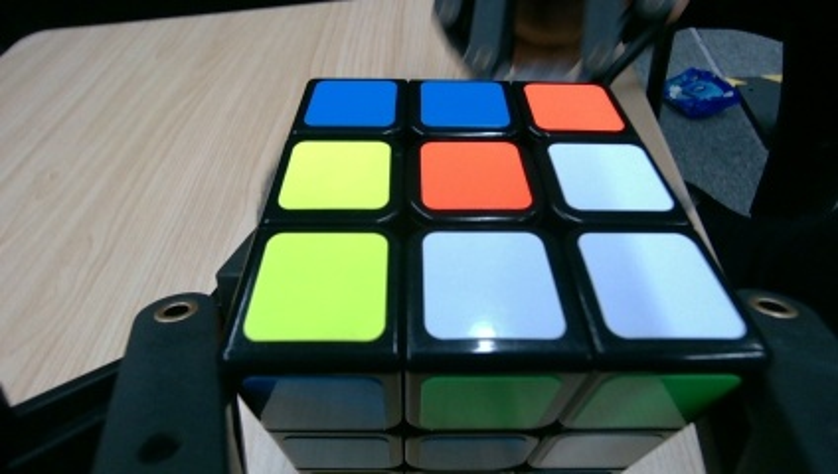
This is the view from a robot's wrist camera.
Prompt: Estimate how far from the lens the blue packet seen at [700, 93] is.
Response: ~4.0 feet

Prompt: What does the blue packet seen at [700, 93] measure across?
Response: ~0.5 feet

